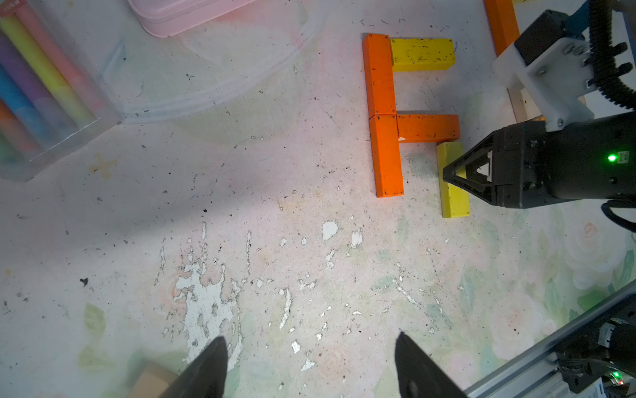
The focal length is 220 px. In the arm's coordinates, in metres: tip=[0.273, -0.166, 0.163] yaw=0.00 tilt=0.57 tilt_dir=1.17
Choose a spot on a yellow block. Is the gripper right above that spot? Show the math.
Yellow block: at (418, 54)
Going straight down, the gripper lands at: (276, 271)
Gap right in the picture: about 0.166 m
Gap up in the picture: about 0.239 m
Picture right, in the arm's axes = (cos(yaw), sin(yaw)) = (cos(0.00), sin(0.00)) = (1.000, 0.000)
Picture up, in the arm's axes = (-sin(yaw), cos(yaw)) = (0.000, 1.000)
Move = gap right * picture right + gap up * picture up = 0.166 * (1.000, 0.000) + 0.239 * (0.000, 1.000) = (0.166, 0.239) m
New position = tip + move = (0.273, -0.166) + (0.166, 0.239) = (0.439, 0.073) m
Length of the move = sqrt(0.166^2 + 0.239^2) = 0.291 m
Lined up (within 0.02 m)? 0.291 >= 0.02, so no
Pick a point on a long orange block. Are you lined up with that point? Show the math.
Long orange block: at (418, 127)
Going straight down, the gripper lands at: (276, 271)
Gap right in the picture: about 0.167 m
Gap up in the picture: about 0.156 m
Picture right, in the arm's axes = (cos(yaw), sin(yaw)) = (cos(0.00), sin(0.00)) = (1.000, 0.000)
Picture up, in the arm's axes = (-sin(yaw), cos(yaw)) = (0.000, 1.000)
Move = gap right * picture right + gap up * picture up = 0.167 * (1.000, 0.000) + 0.156 * (0.000, 1.000) = (0.167, 0.156) m
New position = tip + move = (0.273, -0.166) + (0.167, 0.156) = (0.440, -0.010) m
Length of the move = sqrt(0.167^2 + 0.156^2) = 0.229 m
Lined up (within 0.02 m)? 0.229 >= 0.02, so no
